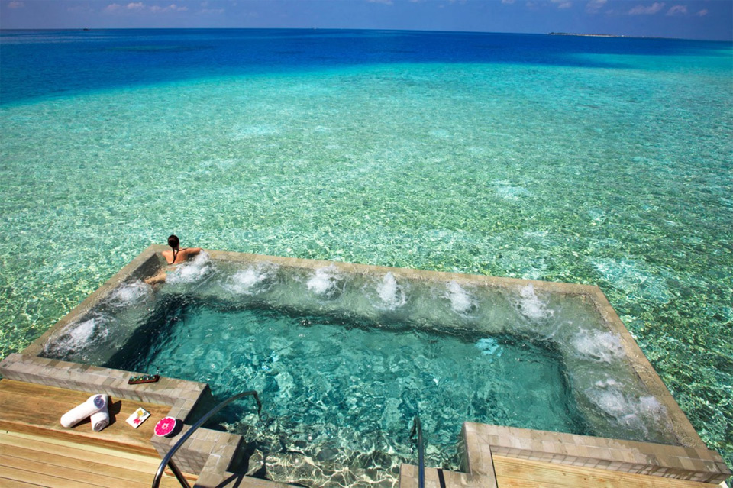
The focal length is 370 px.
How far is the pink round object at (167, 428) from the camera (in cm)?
382.0
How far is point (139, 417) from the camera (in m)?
4.12
